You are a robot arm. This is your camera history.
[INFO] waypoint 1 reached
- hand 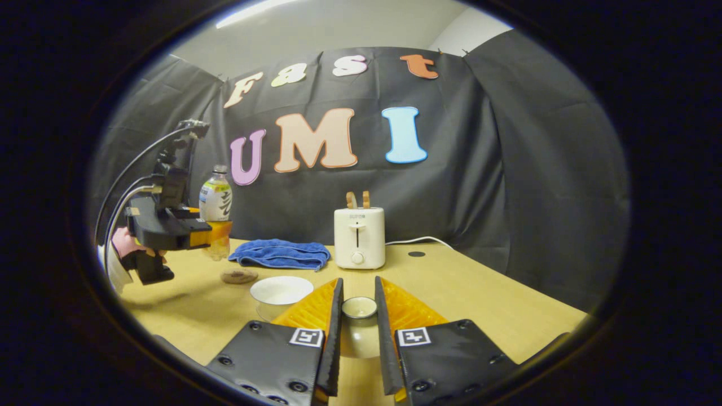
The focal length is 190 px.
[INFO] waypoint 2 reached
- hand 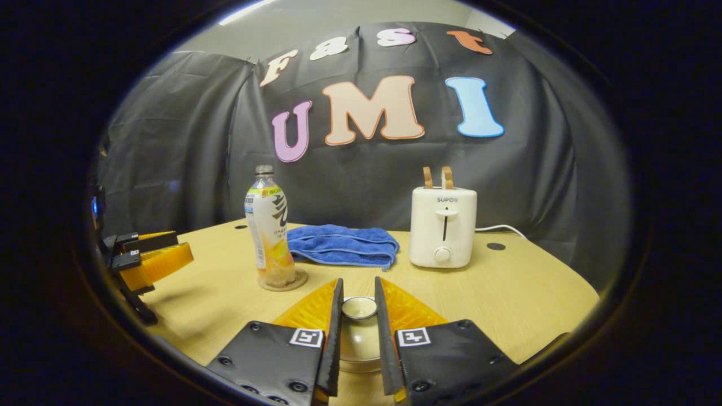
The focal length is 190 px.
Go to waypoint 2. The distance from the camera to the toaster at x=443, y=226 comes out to 0.311 m.
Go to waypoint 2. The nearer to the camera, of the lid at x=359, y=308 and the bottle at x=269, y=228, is the lid.
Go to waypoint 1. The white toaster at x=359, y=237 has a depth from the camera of 0.440 m.
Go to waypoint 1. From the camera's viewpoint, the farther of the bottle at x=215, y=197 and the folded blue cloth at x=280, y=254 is the folded blue cloth.
